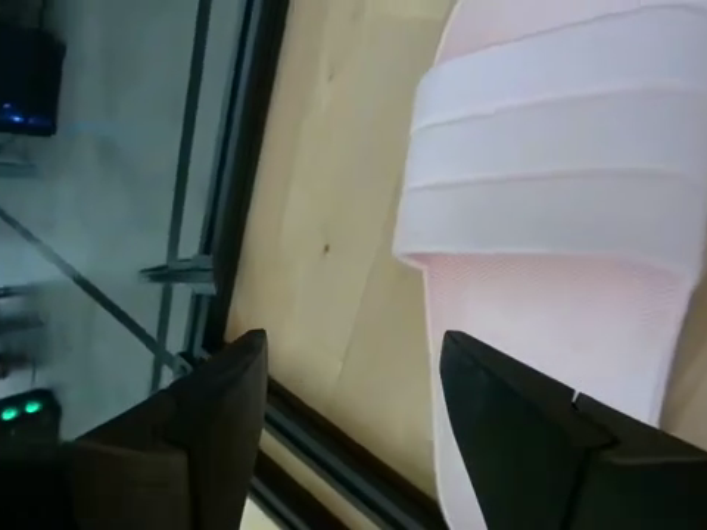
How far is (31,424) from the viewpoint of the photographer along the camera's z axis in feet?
7.977

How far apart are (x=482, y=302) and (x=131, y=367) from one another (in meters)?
2.120

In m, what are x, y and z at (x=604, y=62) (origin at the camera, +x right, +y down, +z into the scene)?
(0.070, -0.056, 0.138)

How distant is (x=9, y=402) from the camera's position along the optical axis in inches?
95.48

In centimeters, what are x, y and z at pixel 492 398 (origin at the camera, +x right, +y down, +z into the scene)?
(2.3, 2.2, 8.2)

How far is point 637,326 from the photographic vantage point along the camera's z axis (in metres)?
0.160

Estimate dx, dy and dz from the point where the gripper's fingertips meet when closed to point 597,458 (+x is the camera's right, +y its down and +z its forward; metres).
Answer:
(0.027, 0.002, -0.052)

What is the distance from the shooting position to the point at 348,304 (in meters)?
0.266

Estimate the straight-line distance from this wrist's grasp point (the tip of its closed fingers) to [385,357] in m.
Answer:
0.149

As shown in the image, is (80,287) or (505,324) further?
(80,287)

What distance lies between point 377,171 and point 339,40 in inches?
2.90

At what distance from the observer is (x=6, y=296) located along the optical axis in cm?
287.2

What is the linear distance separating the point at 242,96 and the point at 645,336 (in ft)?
0.754

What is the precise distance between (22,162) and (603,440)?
10.082 feet

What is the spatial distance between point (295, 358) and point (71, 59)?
2457 mm

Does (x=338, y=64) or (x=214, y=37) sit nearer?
(x=338, y=64)

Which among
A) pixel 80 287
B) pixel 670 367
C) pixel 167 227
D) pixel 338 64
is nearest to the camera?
pixel 670 367

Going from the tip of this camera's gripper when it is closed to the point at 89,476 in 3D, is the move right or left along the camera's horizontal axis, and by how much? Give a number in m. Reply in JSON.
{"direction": "left", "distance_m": 0.021}

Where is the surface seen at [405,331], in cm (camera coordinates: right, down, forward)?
(2.6, 3.4, 24.6)

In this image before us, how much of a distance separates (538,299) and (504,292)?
0.047 feet

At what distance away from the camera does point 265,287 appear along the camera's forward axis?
0.996 feet

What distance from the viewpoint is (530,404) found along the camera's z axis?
0.233 feet

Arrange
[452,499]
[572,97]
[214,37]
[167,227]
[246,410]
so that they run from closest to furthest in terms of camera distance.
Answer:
[246,410]
[572,97]
[452,499]
[214,37]
[167,227]

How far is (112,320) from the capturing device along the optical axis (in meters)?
2.081

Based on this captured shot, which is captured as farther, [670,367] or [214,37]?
[214,37]

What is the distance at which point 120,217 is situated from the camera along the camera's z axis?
1.980 m

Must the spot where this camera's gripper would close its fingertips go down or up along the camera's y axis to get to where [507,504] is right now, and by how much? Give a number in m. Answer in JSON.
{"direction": "down", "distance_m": 0.018}
